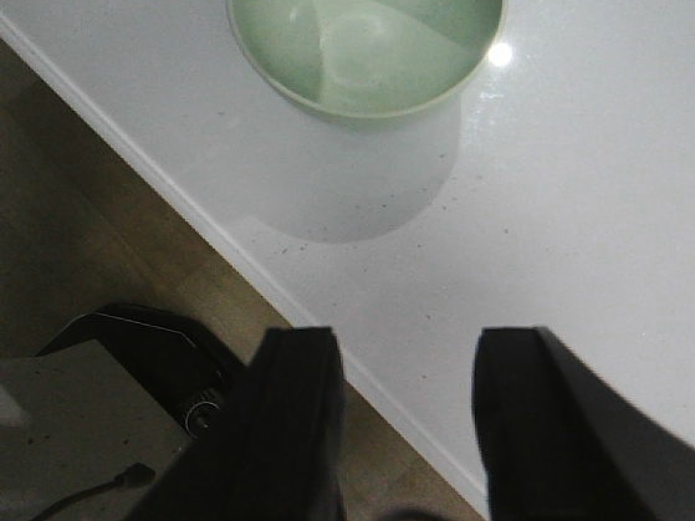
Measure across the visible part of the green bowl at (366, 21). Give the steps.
True span ~ 12.4 cm
Opposite edges: (231, 21), (500, 21)
Apparent span = 500 - 231 = 269 px
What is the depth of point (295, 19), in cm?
33.1
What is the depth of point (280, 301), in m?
0.313
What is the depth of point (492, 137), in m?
0.342
